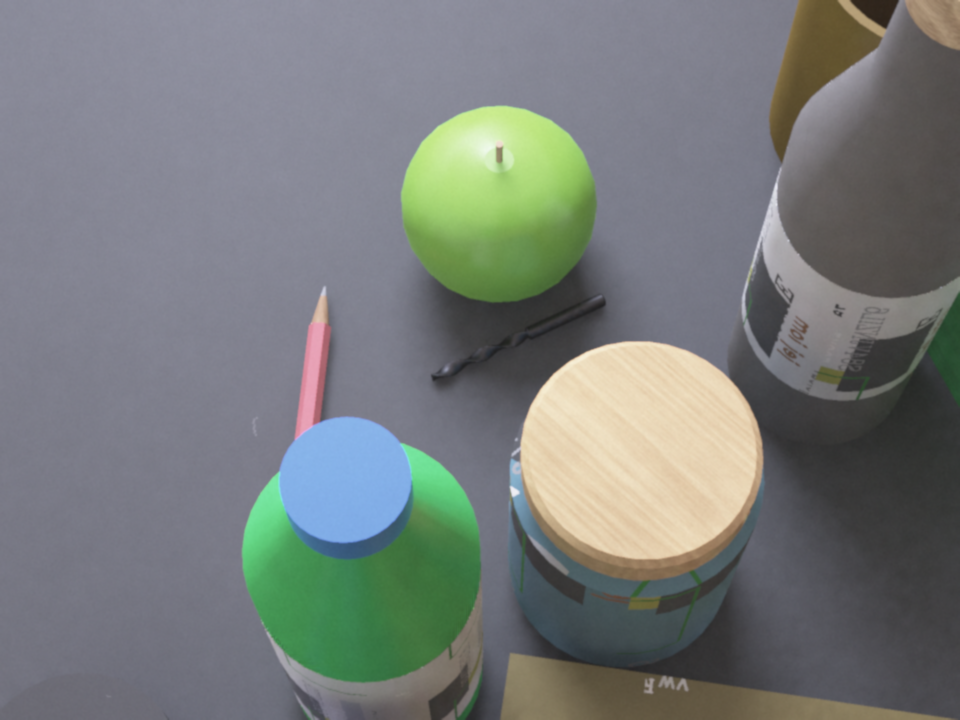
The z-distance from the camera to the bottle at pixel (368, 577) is 42.1 cm.
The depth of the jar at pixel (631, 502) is 47.6 cm.
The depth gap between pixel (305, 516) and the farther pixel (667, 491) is 7.6 cm.
